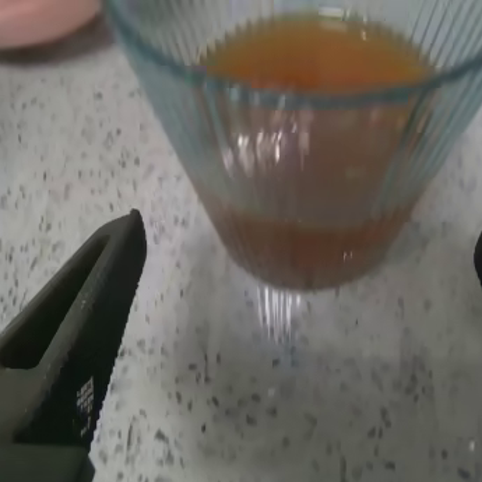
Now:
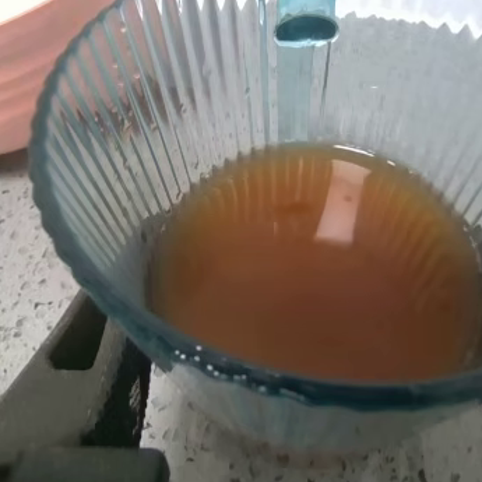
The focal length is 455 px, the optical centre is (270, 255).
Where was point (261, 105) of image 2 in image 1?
out of view
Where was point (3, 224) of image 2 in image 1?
[44, 107]
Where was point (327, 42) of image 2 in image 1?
out of view
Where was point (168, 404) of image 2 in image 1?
[193, 248]
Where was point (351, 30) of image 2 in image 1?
out of view
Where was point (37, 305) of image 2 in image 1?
[80, 173]
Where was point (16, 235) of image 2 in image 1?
[56, 116]
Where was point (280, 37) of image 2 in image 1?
out of view
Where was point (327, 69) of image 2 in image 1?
out of view
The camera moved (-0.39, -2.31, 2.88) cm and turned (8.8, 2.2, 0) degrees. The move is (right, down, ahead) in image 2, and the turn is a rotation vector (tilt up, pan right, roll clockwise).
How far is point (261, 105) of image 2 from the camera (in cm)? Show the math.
In image 1: out of view, so can't triangulate
Depth ≈ 13.3 cm
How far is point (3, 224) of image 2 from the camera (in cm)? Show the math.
In image 1: (44, 107)
Lens distortion: small
With the camera's turn undone = (44, 107) rotated by (-8.8, -2.2, 0) degrees = (31, 179)
Shift in y = 179 - 224 = -45 px
Pixels from centre = 179 - 255 = -76 px
Depth = (focal length * move down - pixels from centre * move ahead) / shift = (455 * (-2.31) - (-76) * 2.88) / (-45) = (-1051.05 - (-218.88)) / (-45) = -832.17 / (-45) = 18.5 cm
